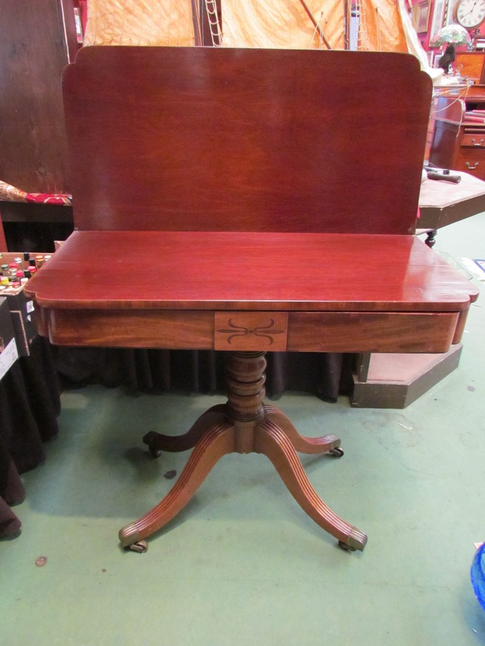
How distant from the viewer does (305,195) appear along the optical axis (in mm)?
1073

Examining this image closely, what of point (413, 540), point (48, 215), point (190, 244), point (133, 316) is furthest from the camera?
point (48, 215)

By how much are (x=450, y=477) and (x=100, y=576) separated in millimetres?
999

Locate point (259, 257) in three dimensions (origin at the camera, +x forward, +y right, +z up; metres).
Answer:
(0.88, 0.03, 0.13)

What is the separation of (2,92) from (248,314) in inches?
53.2

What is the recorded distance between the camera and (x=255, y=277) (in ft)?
2.55

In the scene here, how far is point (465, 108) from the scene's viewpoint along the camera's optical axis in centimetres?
432

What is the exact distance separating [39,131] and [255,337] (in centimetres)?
128

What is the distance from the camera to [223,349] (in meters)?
0.75

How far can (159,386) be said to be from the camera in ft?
5.56

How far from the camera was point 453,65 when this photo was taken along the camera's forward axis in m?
4.23

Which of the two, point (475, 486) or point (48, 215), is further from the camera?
point (48, 215)

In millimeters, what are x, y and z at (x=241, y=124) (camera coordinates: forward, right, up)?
(1025, -2, 453)

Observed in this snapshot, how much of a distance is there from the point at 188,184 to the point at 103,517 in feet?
2.91

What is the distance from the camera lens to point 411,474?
1351mm

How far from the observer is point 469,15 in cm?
421

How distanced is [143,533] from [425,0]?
5395mm

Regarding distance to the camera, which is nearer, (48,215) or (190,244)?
(190,244)

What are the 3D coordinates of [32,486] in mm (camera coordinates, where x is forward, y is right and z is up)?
(1288, -599, -467)

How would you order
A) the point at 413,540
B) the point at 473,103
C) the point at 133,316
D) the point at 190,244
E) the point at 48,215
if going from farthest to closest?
the point at 473,103
the point at 48,215
the point at 413,540
the point at 190,244
the point at 133,316

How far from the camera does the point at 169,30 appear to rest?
1.56 meters

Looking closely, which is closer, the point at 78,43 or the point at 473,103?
the point at 78,43

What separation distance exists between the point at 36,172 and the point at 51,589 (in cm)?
132
